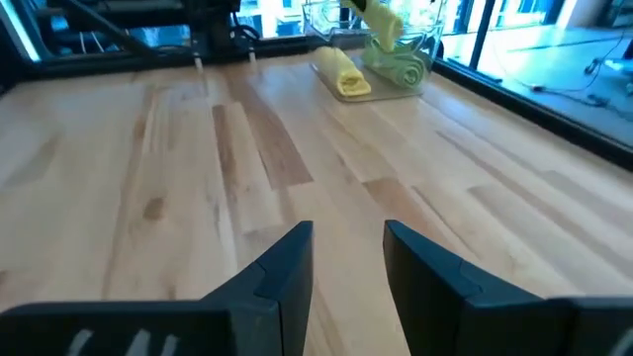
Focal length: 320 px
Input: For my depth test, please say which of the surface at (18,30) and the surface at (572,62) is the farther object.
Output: the surface at (572,62)
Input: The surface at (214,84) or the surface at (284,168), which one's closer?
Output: the surface at (284,168)
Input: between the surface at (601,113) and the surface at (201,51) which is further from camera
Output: the surface at (601,113)
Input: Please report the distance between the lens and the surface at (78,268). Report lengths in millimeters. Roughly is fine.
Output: 240 millimetres
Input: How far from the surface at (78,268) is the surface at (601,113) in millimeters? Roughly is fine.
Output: 3275 millimetres
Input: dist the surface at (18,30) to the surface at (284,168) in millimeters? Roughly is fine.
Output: 588 millimetres
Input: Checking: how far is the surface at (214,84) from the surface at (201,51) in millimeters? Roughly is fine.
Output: 136 millimetres
